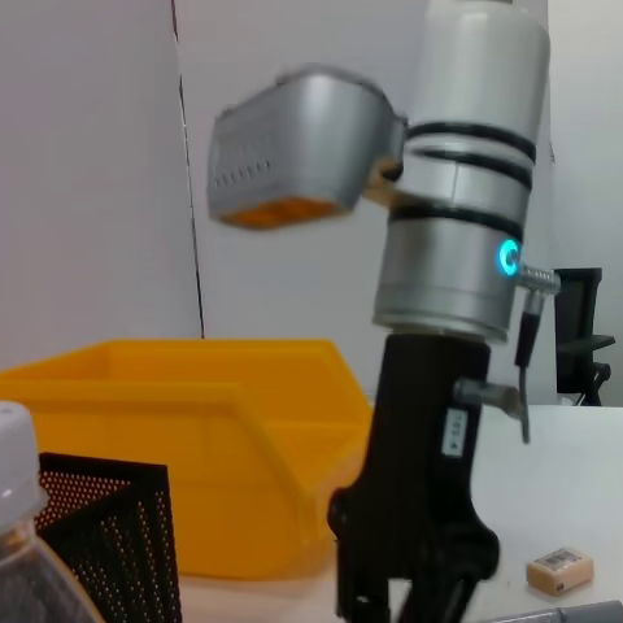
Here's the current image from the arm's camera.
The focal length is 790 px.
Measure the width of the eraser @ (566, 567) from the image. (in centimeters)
roughly 2.3 cm
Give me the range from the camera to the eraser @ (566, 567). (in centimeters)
That's 43.6 cm.
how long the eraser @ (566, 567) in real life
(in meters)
Best guess, 0.036 m.
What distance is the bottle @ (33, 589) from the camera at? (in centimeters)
About 15.2 cm.
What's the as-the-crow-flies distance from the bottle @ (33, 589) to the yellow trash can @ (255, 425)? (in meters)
It's about 0.284 m.
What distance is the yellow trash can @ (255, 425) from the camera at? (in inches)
Depth: 17.2 in.
